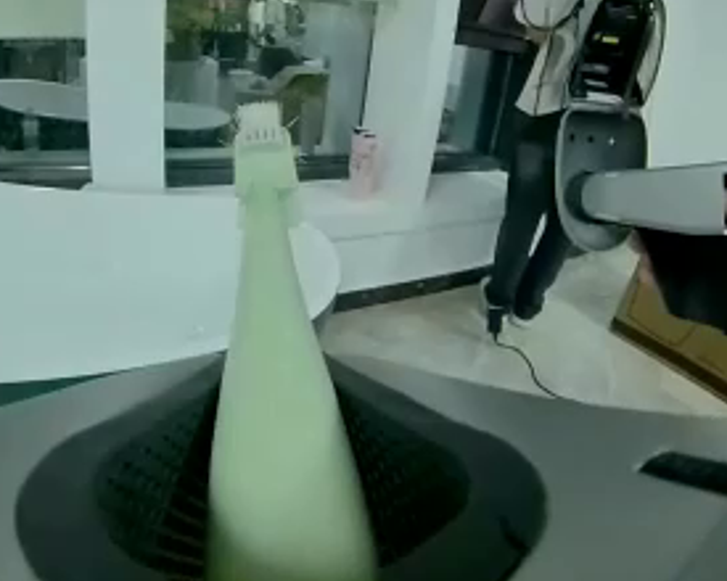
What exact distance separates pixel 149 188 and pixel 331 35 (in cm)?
89.4

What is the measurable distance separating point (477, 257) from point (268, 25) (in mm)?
1287

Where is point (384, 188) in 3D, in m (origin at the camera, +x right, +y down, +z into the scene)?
(0.084, -0.365, 1.453)

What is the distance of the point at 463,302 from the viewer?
1750 mm

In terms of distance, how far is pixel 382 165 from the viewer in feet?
4.539

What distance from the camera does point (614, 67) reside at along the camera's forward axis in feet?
3.433

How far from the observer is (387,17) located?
118.1 cm

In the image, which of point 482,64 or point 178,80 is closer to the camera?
point 178,80

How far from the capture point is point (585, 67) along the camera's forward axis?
1.024m

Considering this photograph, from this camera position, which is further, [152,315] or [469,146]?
[469,146]

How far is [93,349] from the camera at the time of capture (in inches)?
38.59

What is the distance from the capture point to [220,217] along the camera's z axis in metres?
1.037

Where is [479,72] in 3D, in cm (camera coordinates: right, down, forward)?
(61.4, -102.1, 176.9)

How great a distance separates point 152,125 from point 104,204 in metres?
0.246

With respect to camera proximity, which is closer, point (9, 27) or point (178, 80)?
point (9, 27)

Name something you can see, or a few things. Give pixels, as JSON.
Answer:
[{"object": "bristles", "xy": [263, 130]}, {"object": "handle", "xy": [284, 447]}]

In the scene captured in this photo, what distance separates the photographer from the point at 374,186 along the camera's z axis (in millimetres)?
1400

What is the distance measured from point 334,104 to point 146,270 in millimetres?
962
